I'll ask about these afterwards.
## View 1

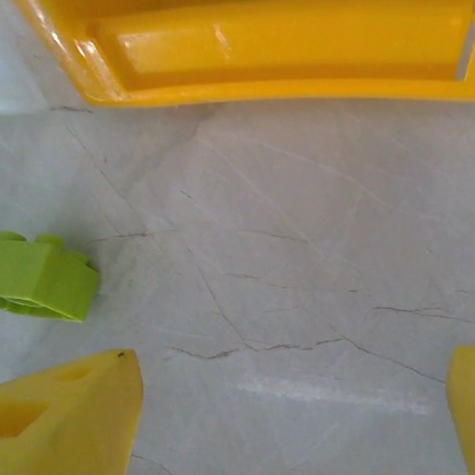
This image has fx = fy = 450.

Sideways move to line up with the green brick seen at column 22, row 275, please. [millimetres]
left 87 mm

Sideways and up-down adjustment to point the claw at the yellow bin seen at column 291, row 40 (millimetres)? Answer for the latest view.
left 0 mm / up 59 mm

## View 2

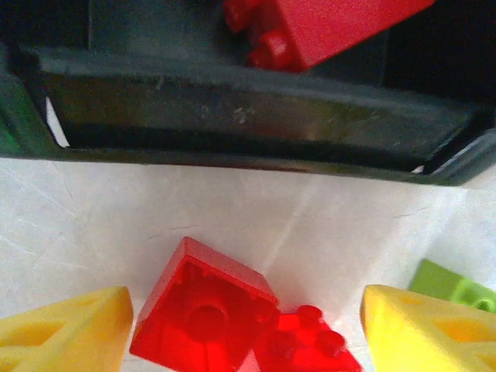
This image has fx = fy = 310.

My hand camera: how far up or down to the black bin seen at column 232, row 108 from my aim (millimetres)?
up 59 mm

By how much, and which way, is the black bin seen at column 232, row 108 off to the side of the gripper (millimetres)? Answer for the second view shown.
left 3 mm

